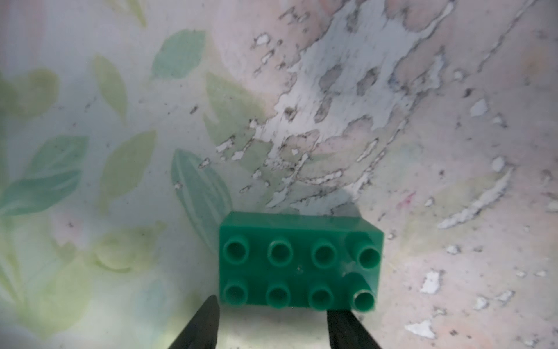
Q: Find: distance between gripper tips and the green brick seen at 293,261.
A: 1.3 inches.
